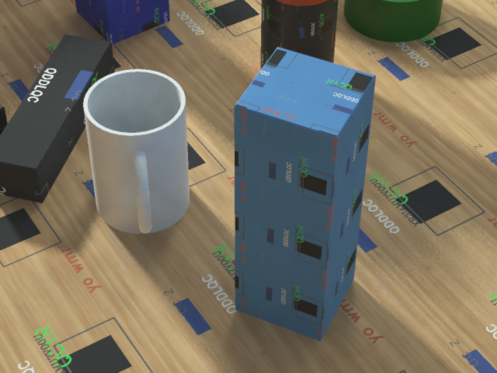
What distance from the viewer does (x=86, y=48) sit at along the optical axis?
1.038 meters

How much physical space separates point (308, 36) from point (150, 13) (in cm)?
19.1

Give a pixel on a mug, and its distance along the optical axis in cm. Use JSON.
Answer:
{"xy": [140, 151], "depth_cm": 86.1}

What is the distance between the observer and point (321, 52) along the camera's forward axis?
1020mm

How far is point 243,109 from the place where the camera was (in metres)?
0.725

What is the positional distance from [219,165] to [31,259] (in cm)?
18.5

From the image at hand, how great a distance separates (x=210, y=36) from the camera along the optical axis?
1.117 metres

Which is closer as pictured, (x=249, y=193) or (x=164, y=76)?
(x=249, y=193)

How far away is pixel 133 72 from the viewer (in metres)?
0.907

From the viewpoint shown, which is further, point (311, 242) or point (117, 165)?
point (117, 165)

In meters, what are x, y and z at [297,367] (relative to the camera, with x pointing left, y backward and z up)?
(-0.036, -0.835, -0.133)

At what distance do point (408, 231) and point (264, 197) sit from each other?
0.203 meters

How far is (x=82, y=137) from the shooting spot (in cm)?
101.1

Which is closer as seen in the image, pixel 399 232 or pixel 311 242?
pixel 311 242

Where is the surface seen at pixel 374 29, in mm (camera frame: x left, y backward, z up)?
(-124, -1107, 154)

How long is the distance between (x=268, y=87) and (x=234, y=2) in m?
0.438

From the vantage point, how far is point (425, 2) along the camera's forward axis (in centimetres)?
108.7

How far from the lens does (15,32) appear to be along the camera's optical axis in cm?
112.1
